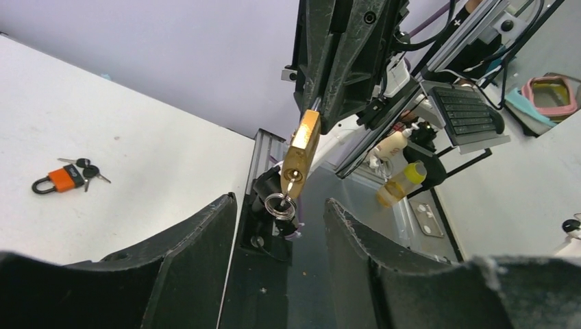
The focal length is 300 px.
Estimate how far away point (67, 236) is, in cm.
49.9
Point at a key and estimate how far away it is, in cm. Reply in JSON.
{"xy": [83, 162], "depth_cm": 58.8}
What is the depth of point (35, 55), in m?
0.710
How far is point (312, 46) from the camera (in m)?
0.182
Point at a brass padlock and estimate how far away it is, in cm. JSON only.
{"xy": [299, 157], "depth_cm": 13.5}
